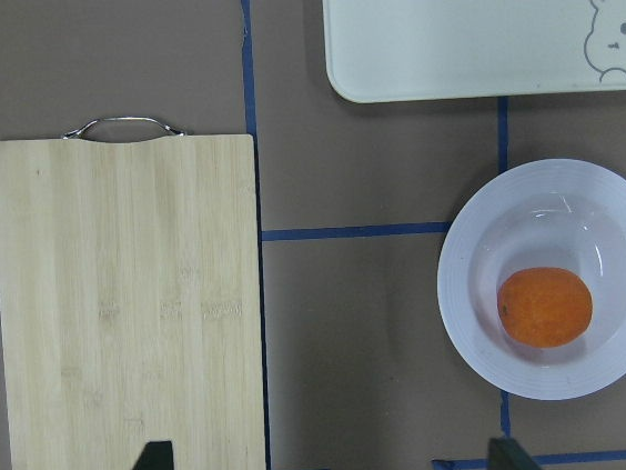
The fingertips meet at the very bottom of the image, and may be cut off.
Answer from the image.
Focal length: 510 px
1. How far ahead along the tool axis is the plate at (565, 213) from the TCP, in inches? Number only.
13.4
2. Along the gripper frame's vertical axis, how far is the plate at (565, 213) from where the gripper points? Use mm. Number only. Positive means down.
-72
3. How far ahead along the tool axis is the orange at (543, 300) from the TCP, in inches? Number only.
11.3
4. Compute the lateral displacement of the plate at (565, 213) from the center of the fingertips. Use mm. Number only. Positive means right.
251
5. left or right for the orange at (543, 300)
right
